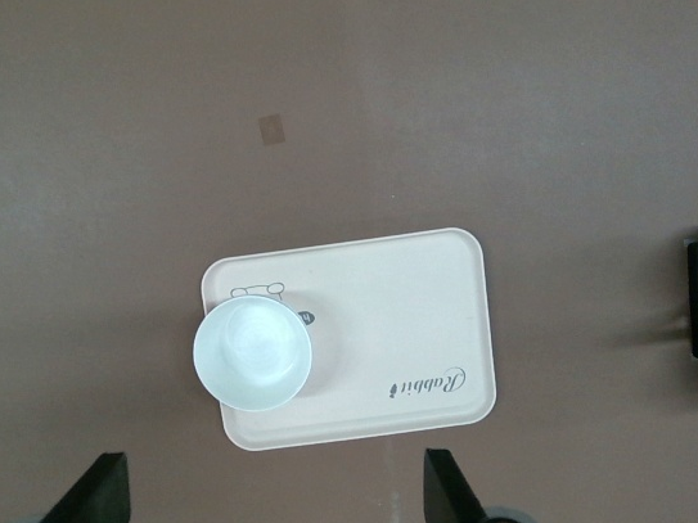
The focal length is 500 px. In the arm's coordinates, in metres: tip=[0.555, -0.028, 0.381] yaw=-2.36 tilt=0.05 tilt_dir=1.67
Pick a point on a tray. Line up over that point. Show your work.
Tray: at (392, 307)
Spot straight below the gripper: (311, 284)
Error right in the picture ≈ 0.088 m
Error up in the picture ≈ -0.027 m
Picture right, in the arm's axes = (cos(yaw), sin(yaw)) = (cos(-2.36), sin(-2.36)) = (-0.710, -0.704)
Picture up, in the arm's axes = (-sin(yaw), cos(yaw)) = (0.704, -0.710)
Move = error right × picture right + error up × picture up = 0.088 × (-0.710, -0.704) + (-0.027) × (0.704, -0.710) = (-0.081, -0.043) m
Target = tip + move = (0.555, -0.028) + (-0.081, -0.043) = (0.474, -0.071) m
Distance to move = √((-0.081)² + (-0.043)²) = 0.092 m
Lined up before the move (within 0.02 m)? 0.092 ≥ 0.02, so no
